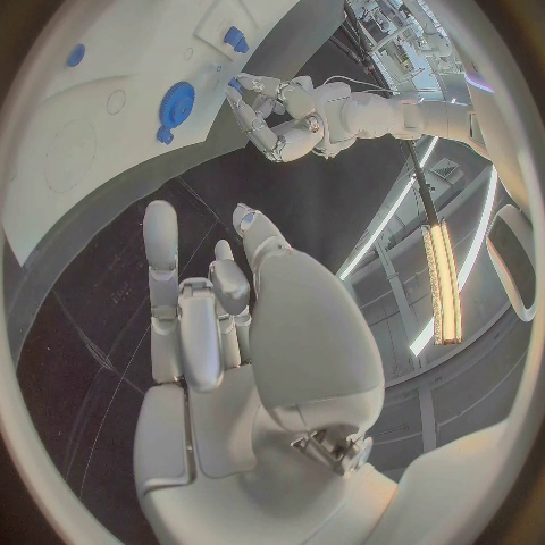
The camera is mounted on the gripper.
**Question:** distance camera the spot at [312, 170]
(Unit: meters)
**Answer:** Roughly 0.795m

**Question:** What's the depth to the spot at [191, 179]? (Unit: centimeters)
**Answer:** Roughly 81.2cm

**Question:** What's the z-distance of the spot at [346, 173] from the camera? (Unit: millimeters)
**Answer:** Roughly 785mm

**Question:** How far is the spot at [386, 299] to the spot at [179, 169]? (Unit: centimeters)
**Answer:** Roughly 309.1cm

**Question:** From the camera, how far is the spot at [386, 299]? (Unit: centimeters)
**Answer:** Roughly 223.1cm

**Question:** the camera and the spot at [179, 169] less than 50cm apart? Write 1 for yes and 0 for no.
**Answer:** 1

